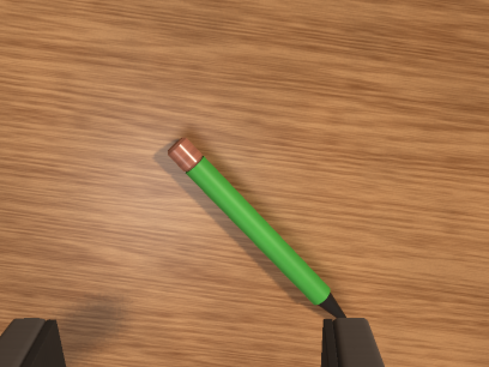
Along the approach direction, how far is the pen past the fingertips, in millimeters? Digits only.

83

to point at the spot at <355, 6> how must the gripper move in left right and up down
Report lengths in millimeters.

48 to the right, 64 up

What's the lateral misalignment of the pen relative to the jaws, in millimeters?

11 to the right

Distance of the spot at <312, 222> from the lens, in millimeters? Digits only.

230

